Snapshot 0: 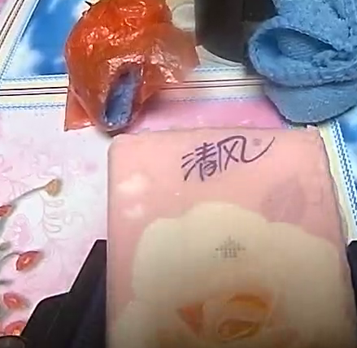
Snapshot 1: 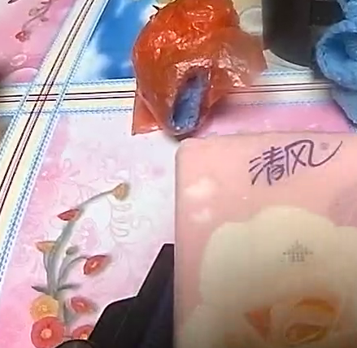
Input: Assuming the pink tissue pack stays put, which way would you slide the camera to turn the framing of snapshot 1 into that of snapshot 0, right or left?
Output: right
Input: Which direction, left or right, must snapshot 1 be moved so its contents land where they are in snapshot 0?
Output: left
